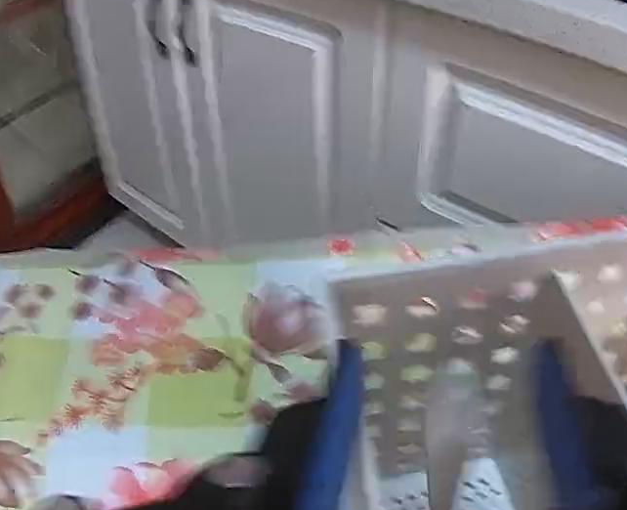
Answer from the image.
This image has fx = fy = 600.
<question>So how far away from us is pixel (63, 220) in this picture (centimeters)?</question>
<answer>Roughly 143.8 cm.</answer>
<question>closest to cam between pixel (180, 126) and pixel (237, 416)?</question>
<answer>Pixel (237, 416).</answer>
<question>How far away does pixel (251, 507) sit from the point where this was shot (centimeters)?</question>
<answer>Roughly 7.8 cm.</answer>
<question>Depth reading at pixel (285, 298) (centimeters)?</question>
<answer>Roughly 35.9 cm.</answer>
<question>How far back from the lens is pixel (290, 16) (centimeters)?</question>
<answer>Roughly 70.0 cm.</answer>
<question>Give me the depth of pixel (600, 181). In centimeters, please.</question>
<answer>Roughly 55.5 cm.</answer>
